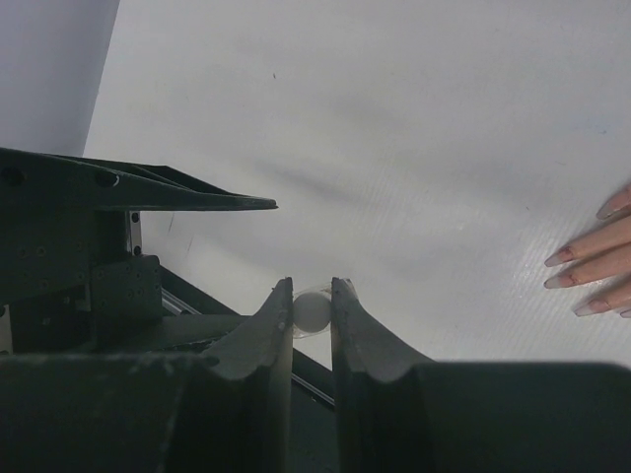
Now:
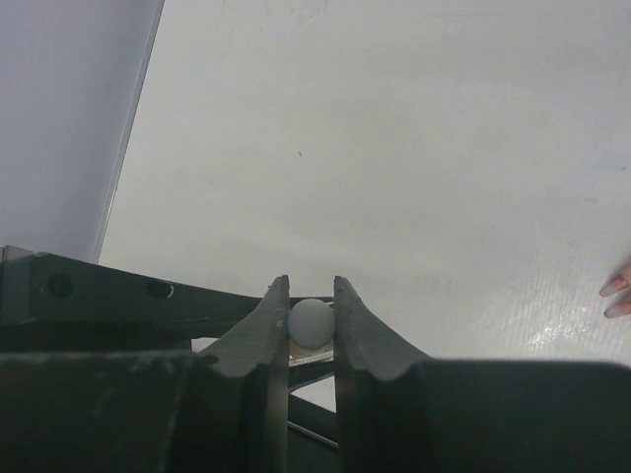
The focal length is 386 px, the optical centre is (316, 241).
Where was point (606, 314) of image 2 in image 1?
[546, 284]
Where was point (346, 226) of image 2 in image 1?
[310, 159]
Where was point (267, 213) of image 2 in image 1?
[236, 136]
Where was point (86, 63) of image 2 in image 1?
out of view
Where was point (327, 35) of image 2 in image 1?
out of view
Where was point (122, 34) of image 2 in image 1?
out of view
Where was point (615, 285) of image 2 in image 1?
[561, 256]
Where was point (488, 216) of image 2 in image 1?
[451, 167]
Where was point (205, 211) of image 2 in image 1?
[178, 127]
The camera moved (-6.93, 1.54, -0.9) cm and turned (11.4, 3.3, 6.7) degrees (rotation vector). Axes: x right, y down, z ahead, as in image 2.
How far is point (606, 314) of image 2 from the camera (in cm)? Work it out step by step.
In image 1: (546, 284)
Lens distortion: small
With the camera's turn undone = (546, 284) rotated by (-11.4, -3.3, -6.7) degrees = (532, 335)
Parallax in x = 532 - 606 = -74 px
Pixels from centre = 532 - 316 = 216 px
Depth = (focal length · move right - pixels from centre · move ahead) / parallax = (386 · (-6.93) - 216 · (-0.9)) / (-74) = (-2674.98 - (-194.4)) / (-74) = -2480.58 / (-74) = 33.5 cm
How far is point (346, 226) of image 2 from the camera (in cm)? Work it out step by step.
In image 1: (310, 159)
Lens distortion: small
With the camera's turn undone = (310, 159) rotated by (-11.4, -3.3, -6.7) degrees = (283, 239)
Parallax in x = 283 - 346 = -63 px
Pixels from centre = 283 - 316 = -33 px
Depth = (focal length · move right - pixels from centre · move ahead) / parallax = (386 · (-6.93) - (-33) · (-0.9)) / (-63) = (-2674.98 - 29.7) / (-63) = -2704.68 / (-63) = 42.9 cm
